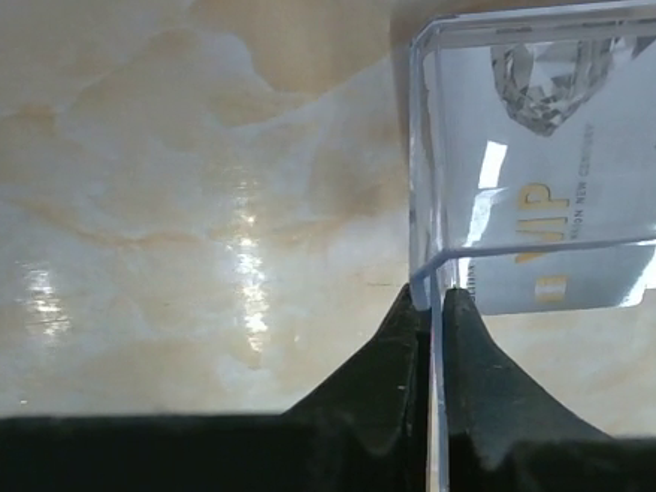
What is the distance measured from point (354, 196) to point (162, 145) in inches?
1.76

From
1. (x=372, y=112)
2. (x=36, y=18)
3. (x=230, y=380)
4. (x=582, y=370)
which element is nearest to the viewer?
(x=36, y=18)

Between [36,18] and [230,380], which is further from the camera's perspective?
[230,380]

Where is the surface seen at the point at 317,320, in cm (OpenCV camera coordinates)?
(-0.2, 2.1, 18.7)

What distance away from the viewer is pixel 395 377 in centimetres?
9.2

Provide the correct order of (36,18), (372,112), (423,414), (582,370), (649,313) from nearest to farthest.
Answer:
(423,414) → (36,18) → (372,112) → (649,313) → (582,370)

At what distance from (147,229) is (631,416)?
0.799ft

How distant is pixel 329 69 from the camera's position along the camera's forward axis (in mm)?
129

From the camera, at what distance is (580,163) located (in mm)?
150

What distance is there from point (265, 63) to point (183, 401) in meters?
0.115

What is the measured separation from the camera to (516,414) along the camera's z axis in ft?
0.250

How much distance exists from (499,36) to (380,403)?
82mm

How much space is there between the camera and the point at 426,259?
17.3 cm

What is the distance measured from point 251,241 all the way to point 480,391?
3.38 inches

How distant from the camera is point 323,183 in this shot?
0.495 feet

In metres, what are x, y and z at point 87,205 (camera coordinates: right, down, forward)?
(-0.049, -0.009, 0.144)

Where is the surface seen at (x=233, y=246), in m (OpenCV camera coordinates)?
(-0.022, 0.000, 0.160)

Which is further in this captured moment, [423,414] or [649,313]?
[649,313]

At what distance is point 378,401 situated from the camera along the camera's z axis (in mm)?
84

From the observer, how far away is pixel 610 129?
0.143 metres

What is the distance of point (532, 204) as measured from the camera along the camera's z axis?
6.24 inches

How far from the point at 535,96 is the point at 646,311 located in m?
0.125
